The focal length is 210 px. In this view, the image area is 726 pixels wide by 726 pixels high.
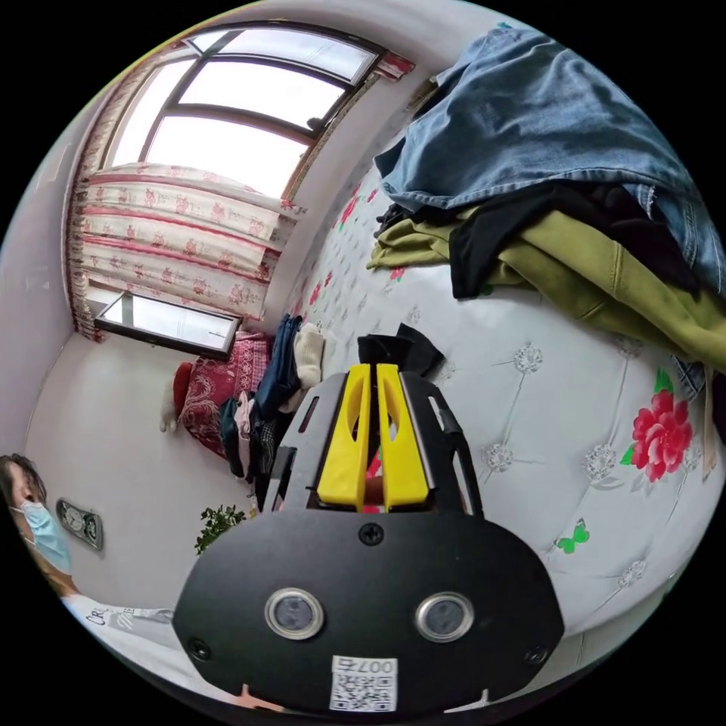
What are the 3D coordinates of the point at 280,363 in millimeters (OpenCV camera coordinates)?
(-282, -21, 684)

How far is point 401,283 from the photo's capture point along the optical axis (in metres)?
0.454

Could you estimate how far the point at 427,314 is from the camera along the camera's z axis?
366 mm

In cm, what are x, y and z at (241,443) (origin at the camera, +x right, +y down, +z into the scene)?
(-47.9, 28.8, 71.9)

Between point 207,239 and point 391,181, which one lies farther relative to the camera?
point 207,239

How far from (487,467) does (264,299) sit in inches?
70.28

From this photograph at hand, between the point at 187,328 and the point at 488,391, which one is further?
the point at 187,328

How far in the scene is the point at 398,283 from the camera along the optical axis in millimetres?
465

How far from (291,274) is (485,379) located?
5.736ft

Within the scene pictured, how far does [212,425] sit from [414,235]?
5.496 ft

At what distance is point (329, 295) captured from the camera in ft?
2.937

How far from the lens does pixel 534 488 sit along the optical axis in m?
0.161

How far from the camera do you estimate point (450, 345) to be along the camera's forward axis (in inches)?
12.15

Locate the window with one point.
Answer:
[249,98]

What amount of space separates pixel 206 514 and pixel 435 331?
161.3 cm

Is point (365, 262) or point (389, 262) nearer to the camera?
point (389, 262)

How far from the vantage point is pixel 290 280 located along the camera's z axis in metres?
1.630

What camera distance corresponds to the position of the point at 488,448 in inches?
8.68
